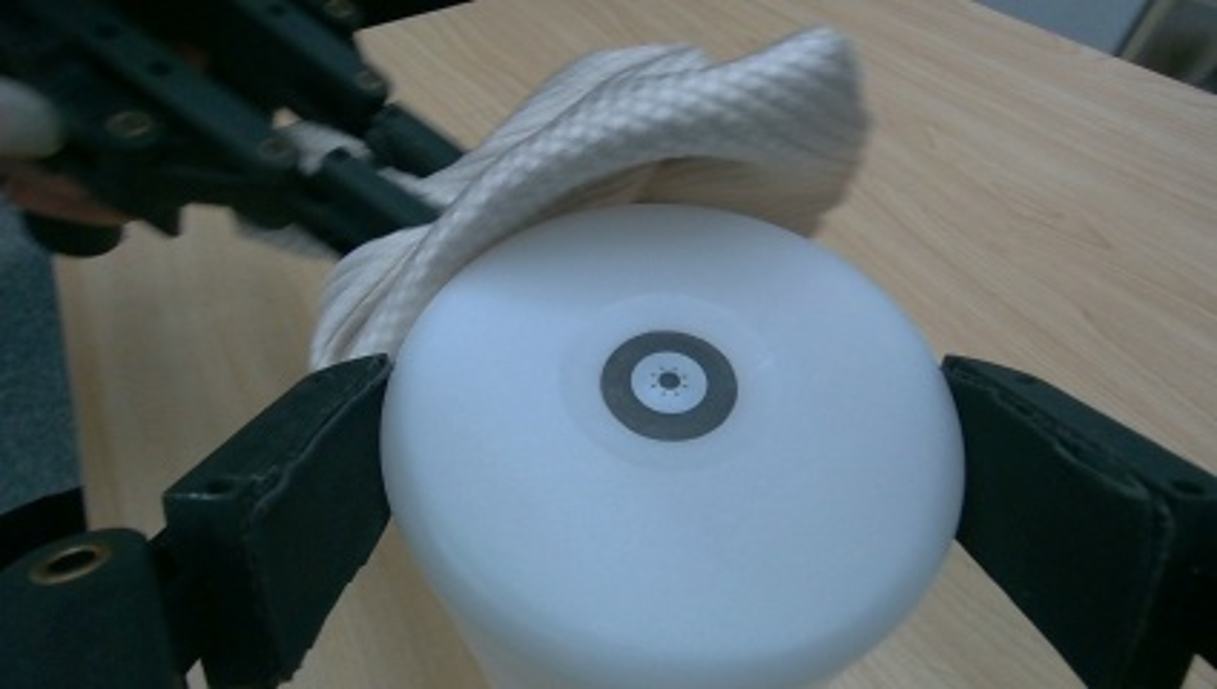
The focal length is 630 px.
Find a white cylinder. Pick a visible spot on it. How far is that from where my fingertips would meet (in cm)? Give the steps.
Where the fingertips would meet: pixel (656, 380), depth ≈ 11.2 cm
White cylinder: pixel (673, 446), depth ≈ 7.2 cm
Ahead = object depth - fingertip depth = 7.2 - 11.2 = -4.0 cm
Right of the fingertips ≈ -0.1 cm
Down from the fingertips ≈ 0.5 cm
Total distance = sqrt(ahead^2 + right^2 + down^2) = sqrt((-4.0)^2 + (-0.1)^2 + 0.5^2) = 4.0 cm
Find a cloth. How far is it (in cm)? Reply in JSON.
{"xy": [652, 124], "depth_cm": 9.9}
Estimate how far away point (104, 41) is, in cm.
10.9
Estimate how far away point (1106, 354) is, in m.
0.24
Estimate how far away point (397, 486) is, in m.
0.07
